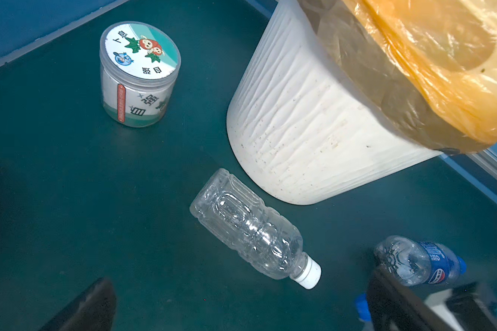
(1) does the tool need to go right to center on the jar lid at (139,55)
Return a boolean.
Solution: False
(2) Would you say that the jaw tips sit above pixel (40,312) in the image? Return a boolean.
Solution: True
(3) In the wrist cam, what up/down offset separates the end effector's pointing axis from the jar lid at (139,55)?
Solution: Up by 0.040 meters
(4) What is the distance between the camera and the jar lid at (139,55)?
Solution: Approximately 0.260 meters
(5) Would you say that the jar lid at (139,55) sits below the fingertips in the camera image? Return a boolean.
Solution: False
